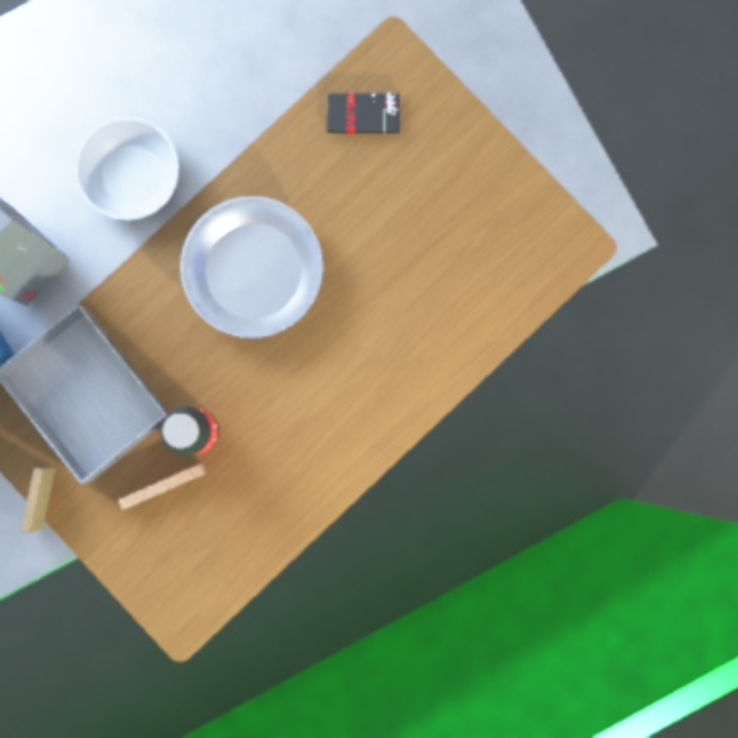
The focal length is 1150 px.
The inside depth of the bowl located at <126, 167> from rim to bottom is 33 mm.
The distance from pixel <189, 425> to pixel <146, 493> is 130 mm.
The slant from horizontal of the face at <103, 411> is 0 degrees.
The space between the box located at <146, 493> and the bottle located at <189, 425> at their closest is 10 mm.
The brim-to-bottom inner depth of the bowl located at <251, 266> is 28 mm.
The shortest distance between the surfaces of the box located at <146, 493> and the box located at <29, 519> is 71 mm.
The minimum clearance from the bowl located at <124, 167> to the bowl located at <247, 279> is 37 mm.
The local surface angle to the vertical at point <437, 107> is 90 degrees.
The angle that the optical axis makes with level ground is 86 degrees.
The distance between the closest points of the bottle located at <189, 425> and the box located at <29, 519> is 120 mm.
